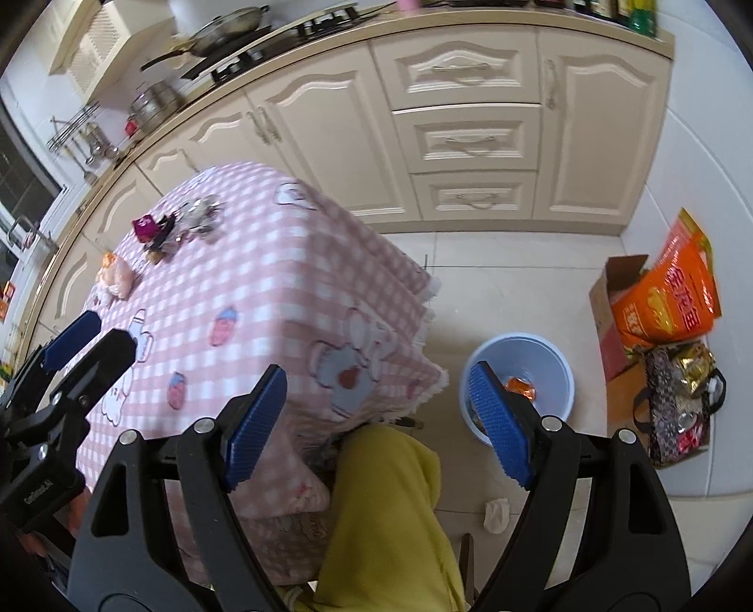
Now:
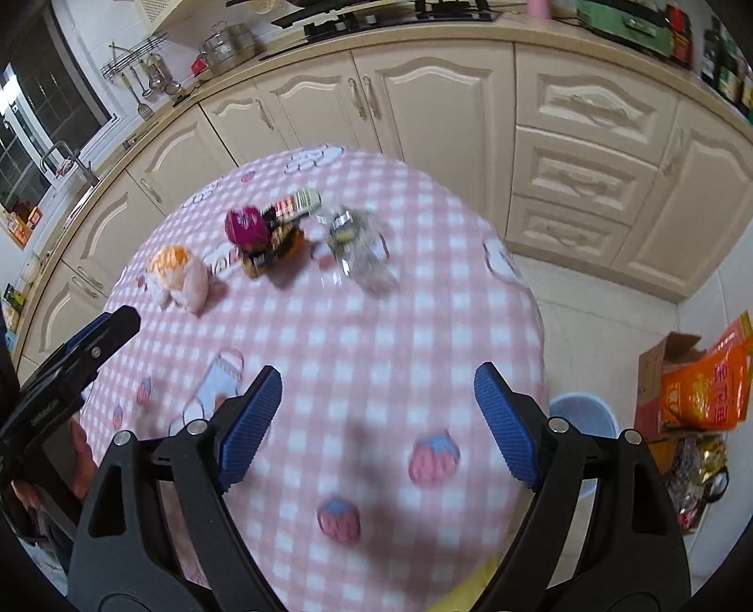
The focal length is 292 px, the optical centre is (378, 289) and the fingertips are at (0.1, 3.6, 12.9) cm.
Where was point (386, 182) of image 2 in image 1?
[233, 178]
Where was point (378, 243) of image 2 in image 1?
[219, 214]
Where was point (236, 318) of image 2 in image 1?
[145, 291]
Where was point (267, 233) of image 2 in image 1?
[157, 229]
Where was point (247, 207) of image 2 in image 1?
[145, 216]
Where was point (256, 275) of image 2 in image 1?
[157, 261]
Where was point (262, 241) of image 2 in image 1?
[154, 233]
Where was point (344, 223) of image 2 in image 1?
[194, 207]
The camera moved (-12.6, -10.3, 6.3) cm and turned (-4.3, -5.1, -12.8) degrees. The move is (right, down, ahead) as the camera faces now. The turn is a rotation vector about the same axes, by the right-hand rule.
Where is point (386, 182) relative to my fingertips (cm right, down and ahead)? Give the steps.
Same point in image 1: (233, 178)
Lens distortion: too large to triangulate
Estimated depth ≈ 26.1 cm
Right of the camera ≈ 0.7 cm
Down from the camera ≈ -10.0 cm
Offset = (right, down, depth) − fingertips = (0.7, -10.0, 26.1) − (0.1, 3.6, 12.9) = (0.6, -13.6, 13.2) cm
Between the fingers? no
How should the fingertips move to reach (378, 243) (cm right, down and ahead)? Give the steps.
Same point in image 1: (219, 214)
Lens distortion: too large to triangulate
Estimated depth ≈ 22.4 cm
Right of the camera = (x − centre x) × depth ÷ focal length = (378 − 378) × 22.4 ÷ 292 = 0.0 cm
Down from the camera = (y − centre y) × depth ÷ focal length = (243 − 289) × 22.4 ÷ 292 = -3.5 cm
Offset = (right, down, depth) − fingertips = (0.0, -3.5, 22.4) − (0.1, 3.6, 12.9) = (-0.1, -7.1, 9.5) cm
Between the fingers? no
